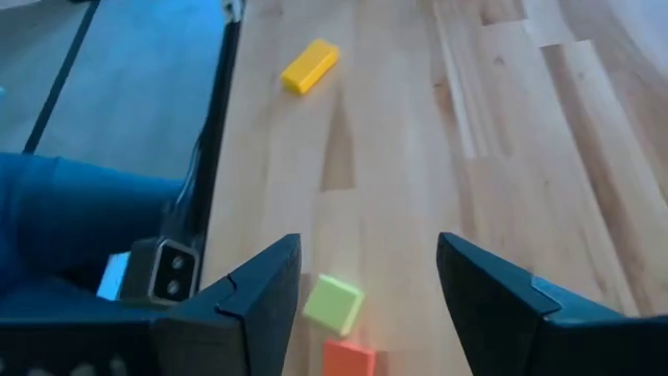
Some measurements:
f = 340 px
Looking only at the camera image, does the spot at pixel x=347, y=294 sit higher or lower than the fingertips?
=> lower
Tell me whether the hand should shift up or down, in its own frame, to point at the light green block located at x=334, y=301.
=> down
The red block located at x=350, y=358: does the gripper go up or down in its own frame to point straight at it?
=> down
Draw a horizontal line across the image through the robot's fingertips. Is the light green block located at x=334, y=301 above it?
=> no
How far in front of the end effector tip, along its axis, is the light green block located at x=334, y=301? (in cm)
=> around 8.7 cm
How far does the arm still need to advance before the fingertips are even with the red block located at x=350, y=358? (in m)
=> around 0.064 m
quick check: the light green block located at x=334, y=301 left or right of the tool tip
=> left
